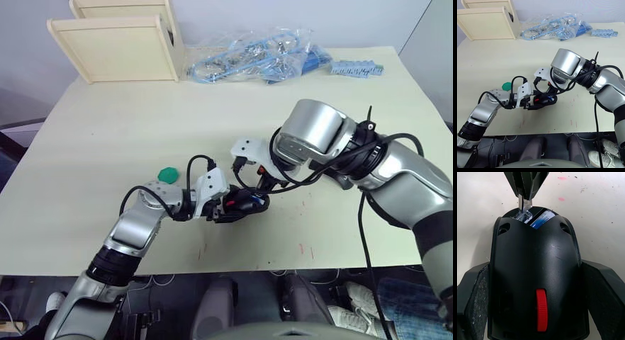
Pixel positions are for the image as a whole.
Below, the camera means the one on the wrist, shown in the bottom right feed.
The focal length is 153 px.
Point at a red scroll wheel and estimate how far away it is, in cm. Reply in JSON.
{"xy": [541, 309], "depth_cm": 7.5}
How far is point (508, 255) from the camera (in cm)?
9.8
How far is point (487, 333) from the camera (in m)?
0.078
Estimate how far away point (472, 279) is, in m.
0.067
